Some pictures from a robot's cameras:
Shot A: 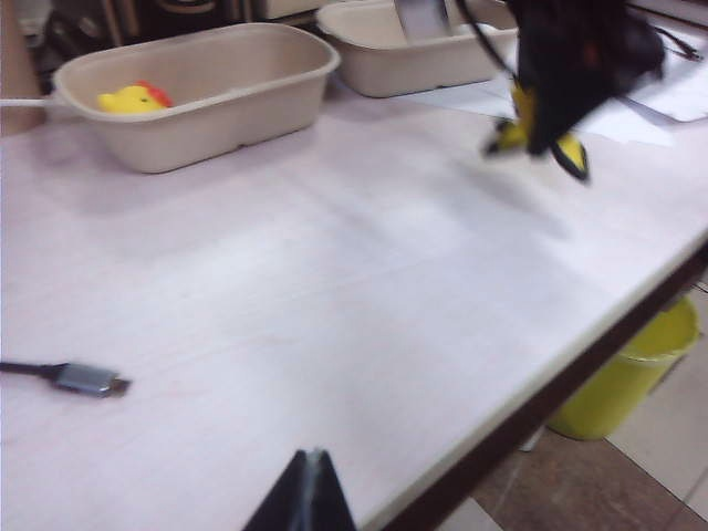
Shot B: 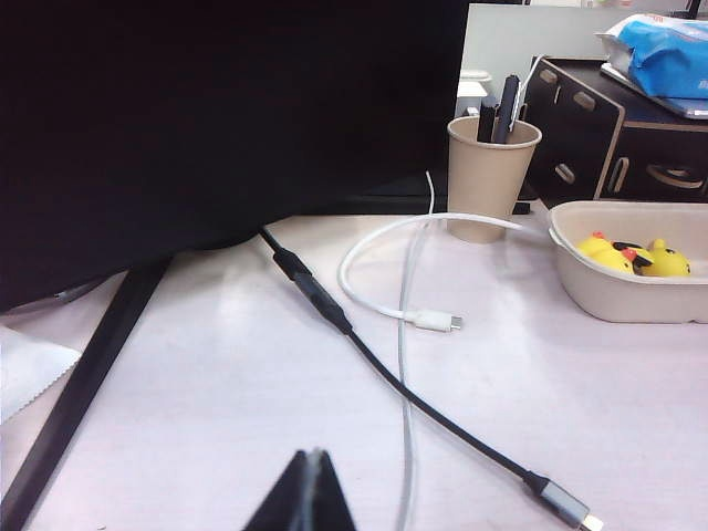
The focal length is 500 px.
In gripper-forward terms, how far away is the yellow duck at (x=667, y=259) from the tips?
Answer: 0.267 m.
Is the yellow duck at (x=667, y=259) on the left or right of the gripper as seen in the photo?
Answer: Right.
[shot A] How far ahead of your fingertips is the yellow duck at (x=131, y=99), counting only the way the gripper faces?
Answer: 0.264 m.
